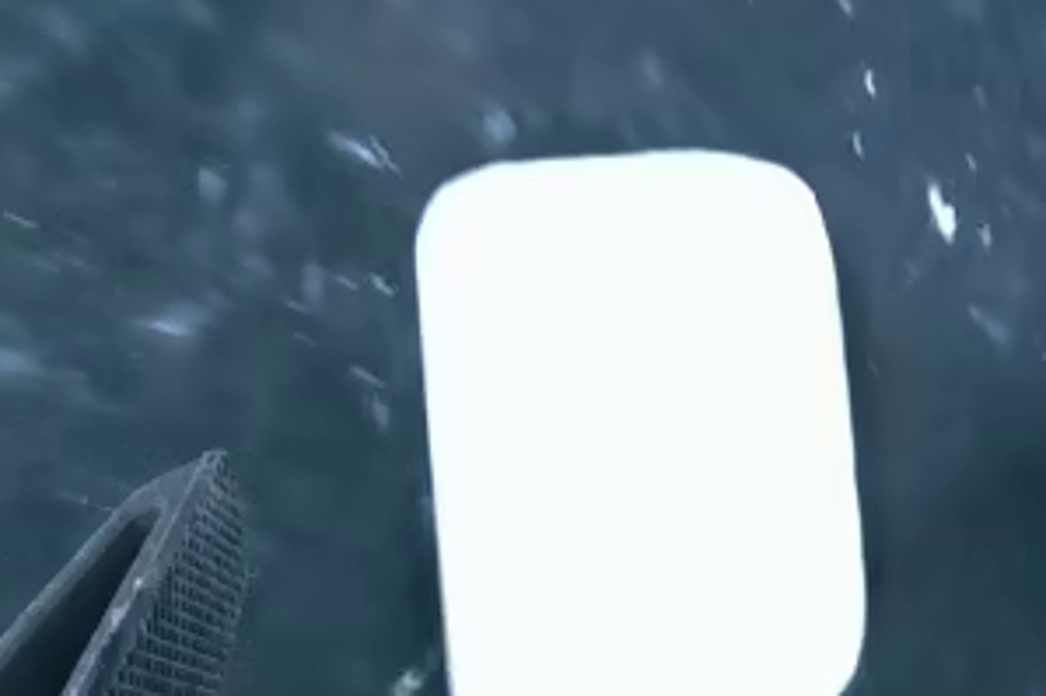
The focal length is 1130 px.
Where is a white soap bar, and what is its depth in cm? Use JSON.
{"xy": [641, 442], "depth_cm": 16.2}
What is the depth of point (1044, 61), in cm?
19.8
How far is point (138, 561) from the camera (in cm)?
9.4
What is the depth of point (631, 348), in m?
0.163
